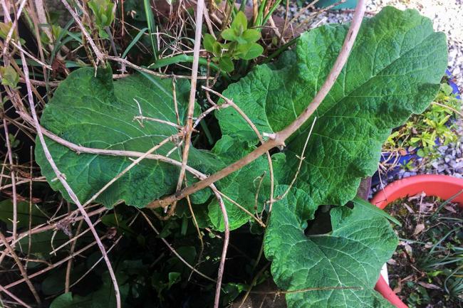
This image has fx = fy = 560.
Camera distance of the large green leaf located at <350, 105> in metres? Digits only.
0.867
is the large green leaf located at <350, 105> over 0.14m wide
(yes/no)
Yes
